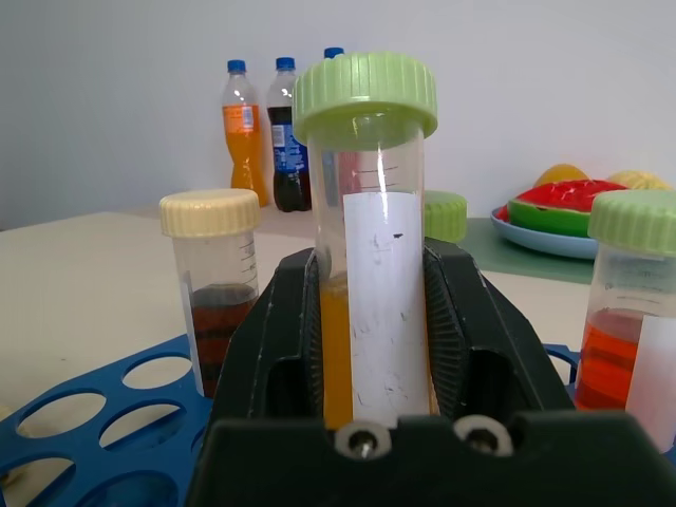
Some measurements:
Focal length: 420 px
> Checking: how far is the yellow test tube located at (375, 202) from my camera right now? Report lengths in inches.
Somewhere near 3.3 inches.
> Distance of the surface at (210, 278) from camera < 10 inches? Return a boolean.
True
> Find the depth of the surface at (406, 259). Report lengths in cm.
Close to 8.6 centimetres.
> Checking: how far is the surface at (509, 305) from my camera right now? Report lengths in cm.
Looks like 7.2 centimetres.
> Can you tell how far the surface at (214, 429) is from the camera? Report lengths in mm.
It's 59 millimetres away.
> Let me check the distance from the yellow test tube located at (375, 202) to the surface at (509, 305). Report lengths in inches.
Estimated: 1.3 inches.
